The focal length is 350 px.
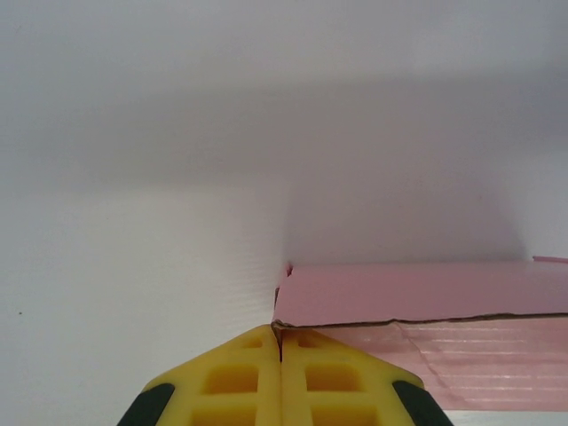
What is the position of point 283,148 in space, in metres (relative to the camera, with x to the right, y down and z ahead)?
(0.002, -0.040, 0.215)

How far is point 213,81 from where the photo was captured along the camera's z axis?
21.6 cm

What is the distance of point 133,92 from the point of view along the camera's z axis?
0.21 meters

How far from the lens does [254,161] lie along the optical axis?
0.704 feet

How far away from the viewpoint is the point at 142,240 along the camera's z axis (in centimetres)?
21.4

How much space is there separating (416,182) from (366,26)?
10.2cm

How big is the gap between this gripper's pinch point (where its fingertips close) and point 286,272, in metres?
0.12

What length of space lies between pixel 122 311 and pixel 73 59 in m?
0.16

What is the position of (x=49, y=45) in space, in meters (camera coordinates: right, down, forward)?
(-0.145, -0.105, 0.216)

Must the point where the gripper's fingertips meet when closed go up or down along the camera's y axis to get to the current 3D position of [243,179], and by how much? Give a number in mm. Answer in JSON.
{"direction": "up", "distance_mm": 55}

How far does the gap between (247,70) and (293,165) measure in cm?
6.6

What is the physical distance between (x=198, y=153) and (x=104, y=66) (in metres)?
0.08

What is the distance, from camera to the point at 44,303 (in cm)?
21.3

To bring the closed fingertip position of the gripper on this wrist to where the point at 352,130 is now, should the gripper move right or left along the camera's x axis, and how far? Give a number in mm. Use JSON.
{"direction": "right", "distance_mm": 43}

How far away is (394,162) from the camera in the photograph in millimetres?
215

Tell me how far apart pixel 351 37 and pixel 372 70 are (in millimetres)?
25

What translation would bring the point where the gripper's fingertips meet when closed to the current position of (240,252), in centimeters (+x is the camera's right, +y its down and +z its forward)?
(-2.6, -1.0, 12.0)

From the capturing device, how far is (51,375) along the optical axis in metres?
0.21

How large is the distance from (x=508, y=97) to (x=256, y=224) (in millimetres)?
176

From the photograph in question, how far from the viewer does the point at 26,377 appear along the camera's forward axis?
21.2 cm

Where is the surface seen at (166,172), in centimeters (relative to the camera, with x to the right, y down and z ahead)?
(-7.1, -2.5, 21.4)

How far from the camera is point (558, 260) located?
21.4 centimetres
